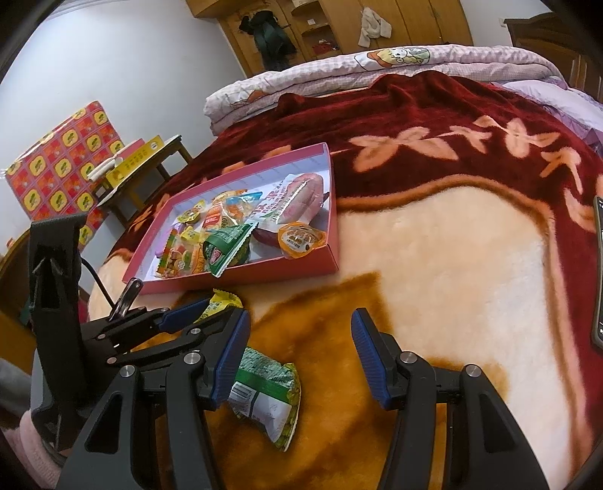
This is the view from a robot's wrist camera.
Q1. Distance from pixel column 330, row 62 to the jelly cup seen at column 300, row 238?
A1. It's about 100.1 cm.

Q2. camera-to-pixel column 239, row 76 minus camera-to-jelly cup seen at column 300, row 238?
A2. Estimated 234.1 cm.

Q3. Tell which is farther away: pixel column 284, row 172 or pixel column 175, row 103.
A3. Pixel column 175, row 103 is deeper.

